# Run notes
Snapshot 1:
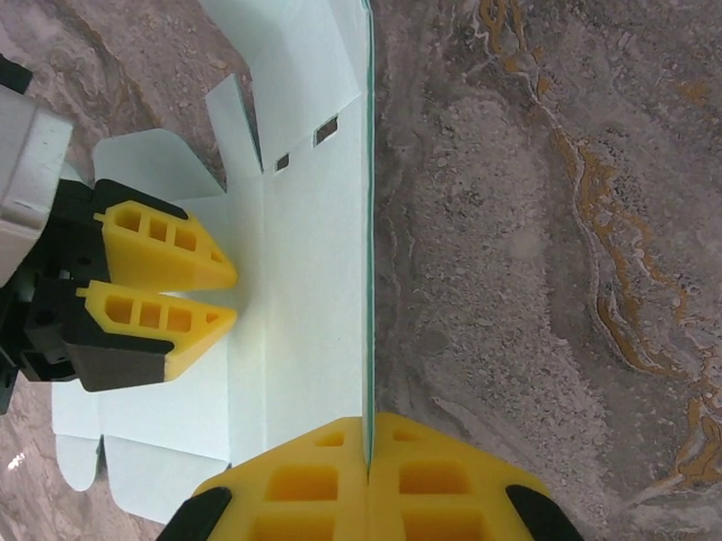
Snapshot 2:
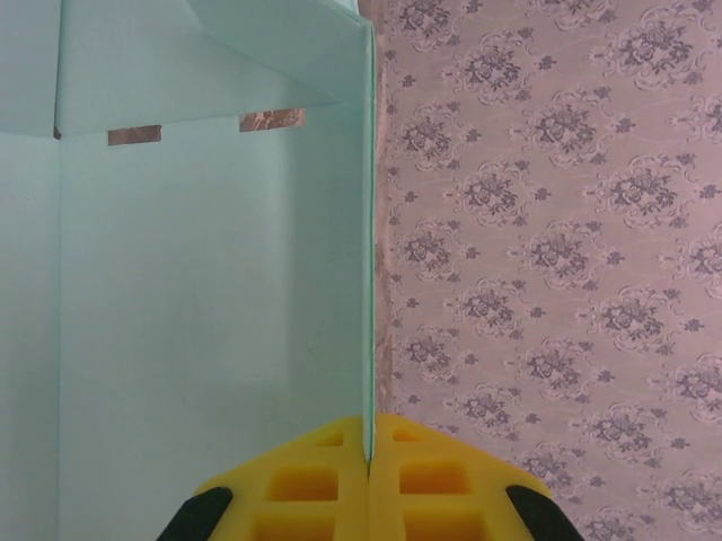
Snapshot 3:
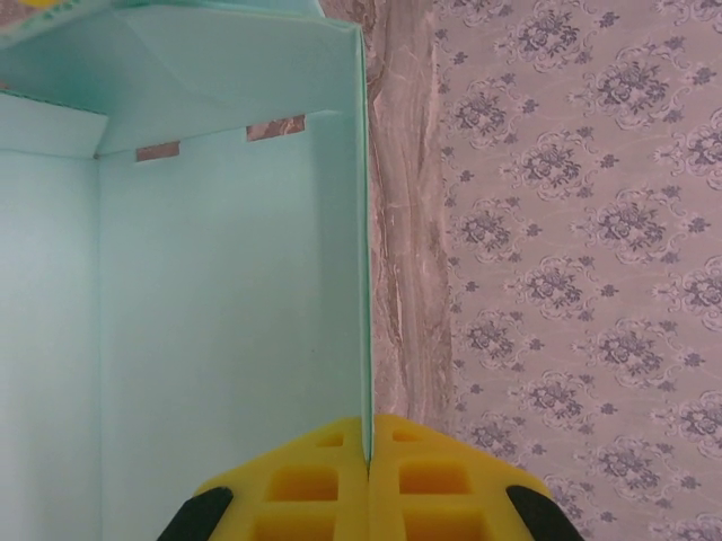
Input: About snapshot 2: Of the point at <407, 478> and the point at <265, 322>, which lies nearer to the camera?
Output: the point at <407, 478>
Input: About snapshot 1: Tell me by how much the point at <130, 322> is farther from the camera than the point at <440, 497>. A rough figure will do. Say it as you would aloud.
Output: ten centimetres
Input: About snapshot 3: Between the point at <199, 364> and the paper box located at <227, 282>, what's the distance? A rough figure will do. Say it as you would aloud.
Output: three centimetres
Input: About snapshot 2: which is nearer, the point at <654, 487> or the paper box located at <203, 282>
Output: the paper box located at <203, 282>
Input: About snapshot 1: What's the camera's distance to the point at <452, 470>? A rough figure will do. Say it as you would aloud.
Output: seven centimetres
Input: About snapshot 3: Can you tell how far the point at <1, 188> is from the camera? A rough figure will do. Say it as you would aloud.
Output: fourteen centimetres
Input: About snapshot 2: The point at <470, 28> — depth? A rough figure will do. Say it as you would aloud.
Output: forty-one centimetres
